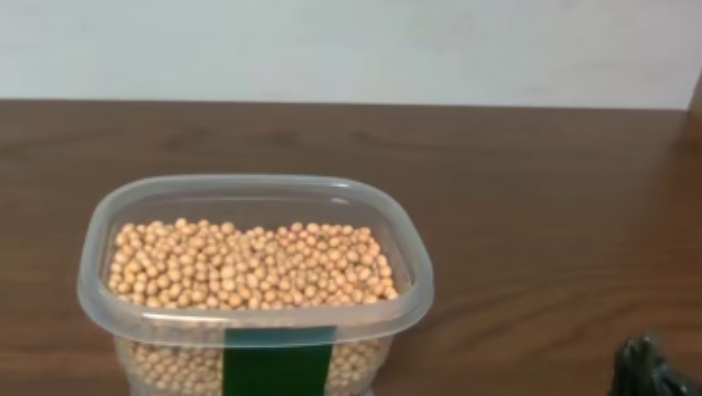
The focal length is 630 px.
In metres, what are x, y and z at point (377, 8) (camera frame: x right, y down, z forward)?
(0.023, -0.177, 0.595)

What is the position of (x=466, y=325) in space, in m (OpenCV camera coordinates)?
(0.067, 0.075, 0.380)

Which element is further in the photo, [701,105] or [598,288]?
[701,105]

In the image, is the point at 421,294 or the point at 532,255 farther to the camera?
the point at 532,255

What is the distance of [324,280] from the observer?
302 millimetres

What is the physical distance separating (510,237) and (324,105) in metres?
0.242

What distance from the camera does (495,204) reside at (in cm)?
50.9

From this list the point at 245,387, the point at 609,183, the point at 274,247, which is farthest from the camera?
the point at 609,183

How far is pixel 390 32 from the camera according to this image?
2.005 ft

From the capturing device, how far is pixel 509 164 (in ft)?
1.880

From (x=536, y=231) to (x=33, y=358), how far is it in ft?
1.145

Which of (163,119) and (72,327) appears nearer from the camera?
(72,327)

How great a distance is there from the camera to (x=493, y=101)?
0.679 m

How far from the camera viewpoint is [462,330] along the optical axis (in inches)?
14.74

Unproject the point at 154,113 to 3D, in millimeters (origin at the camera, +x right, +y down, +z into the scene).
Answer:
(-182, -78, 567)

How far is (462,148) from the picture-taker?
588 mm

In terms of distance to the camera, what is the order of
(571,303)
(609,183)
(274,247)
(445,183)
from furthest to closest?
(609,183) → (445,183) → (571,303) → (274,247)

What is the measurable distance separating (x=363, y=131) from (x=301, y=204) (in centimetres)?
25.1

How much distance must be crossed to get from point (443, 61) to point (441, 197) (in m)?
0.192

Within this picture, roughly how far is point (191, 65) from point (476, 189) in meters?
0.282

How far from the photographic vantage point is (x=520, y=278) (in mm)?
429

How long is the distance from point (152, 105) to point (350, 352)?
0.386 metres

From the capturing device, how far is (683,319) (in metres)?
0.415
